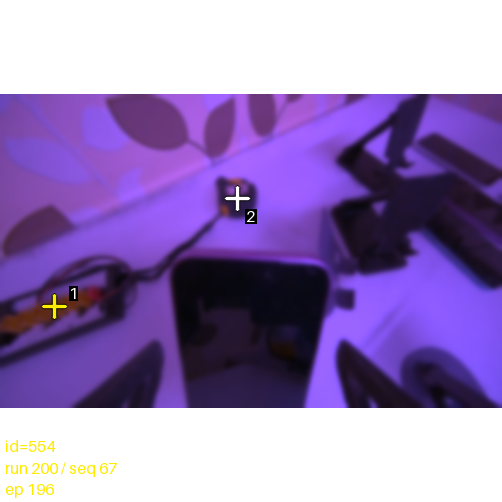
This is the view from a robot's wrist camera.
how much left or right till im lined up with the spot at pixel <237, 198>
Something like 1.6cm to the left.
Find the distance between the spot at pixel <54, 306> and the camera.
Around 19.7cm.
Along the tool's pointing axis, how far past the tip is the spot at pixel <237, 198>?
Roughly 21.2cm.
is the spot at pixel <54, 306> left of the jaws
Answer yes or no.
yes
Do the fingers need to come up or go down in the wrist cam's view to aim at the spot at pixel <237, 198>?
Nudge it up.
